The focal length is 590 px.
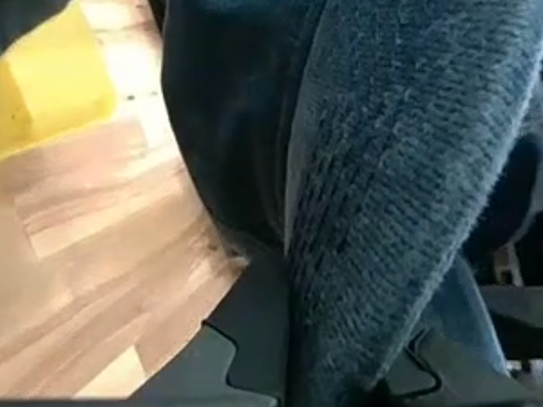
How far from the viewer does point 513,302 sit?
0.819 ft

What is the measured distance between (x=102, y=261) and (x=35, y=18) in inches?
6.92

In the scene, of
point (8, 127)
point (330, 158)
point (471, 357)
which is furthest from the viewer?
point (8, 127)

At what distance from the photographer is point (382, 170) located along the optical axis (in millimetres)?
80

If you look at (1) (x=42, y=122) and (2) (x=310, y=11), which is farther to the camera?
(1) (x=42, y=122)

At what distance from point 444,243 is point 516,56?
0.024 meters

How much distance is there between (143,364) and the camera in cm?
44.5

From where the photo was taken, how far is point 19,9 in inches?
13.82

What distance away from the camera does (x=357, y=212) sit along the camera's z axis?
0.266 ft

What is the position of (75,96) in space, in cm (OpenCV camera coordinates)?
(-13.4, -7.3, 39.3)

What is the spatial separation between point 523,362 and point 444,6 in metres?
0.229

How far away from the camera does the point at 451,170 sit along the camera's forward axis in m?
0.074

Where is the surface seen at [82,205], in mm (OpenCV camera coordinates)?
(-139, 1, 426)

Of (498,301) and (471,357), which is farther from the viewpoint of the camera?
(498,301)

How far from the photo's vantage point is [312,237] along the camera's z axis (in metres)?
0.087

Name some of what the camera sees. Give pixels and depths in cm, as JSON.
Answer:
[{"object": "blue knit fabric", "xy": [393, 122], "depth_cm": 8.1}]

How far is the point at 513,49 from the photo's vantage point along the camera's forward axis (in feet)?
0.235
